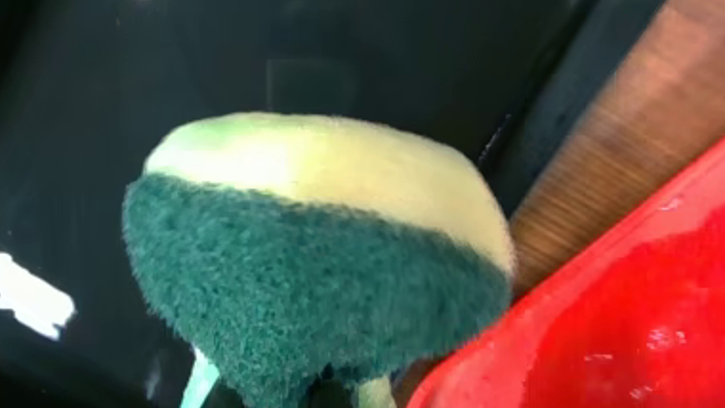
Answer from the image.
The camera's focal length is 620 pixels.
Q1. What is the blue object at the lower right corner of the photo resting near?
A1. That object is red, not blue; it's near a brown surface.

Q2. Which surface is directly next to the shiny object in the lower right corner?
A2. A brown, wood-like surface is next to the shiny red object.

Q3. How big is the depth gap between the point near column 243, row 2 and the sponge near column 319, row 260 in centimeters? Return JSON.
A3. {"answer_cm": 13.0}

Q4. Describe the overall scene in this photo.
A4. A close-up view shows a sponge with a pale yellow layer and a rough dark green layer, held in front of a glossy black surface. A shiny red object fills the lower right corner, with a brown, wood-like surface beside it. A bright white reflection or patch shows at the left edge.

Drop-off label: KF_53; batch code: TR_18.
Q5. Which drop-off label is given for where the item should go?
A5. KF_53

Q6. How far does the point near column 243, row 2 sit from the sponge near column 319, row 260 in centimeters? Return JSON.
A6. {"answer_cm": 15.6}

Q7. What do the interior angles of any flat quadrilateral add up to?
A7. They add up to 360 degrees.

